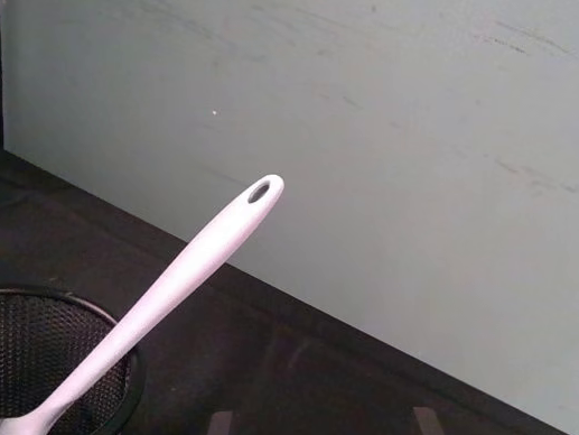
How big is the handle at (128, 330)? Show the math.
Actual size ~ 12.8 cm
Edge pixels: (42, 417), (280, 178)
Size in pixels = sqrt((280 - 42)**2 + (417 - 178)**2) = 337 px
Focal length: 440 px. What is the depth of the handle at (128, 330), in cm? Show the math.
Depth = focal length * actual size / size in pixels = 440 * 12.8 / 337 = 16.7 cm
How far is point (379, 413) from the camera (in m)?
0.341
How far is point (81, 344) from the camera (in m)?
0.189
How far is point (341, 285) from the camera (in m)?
0.752
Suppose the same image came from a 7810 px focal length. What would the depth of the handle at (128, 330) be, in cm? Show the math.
Depth = focal length * actual size / size in pixels = 7810 * 12.8 / 337 = 296.6 cm
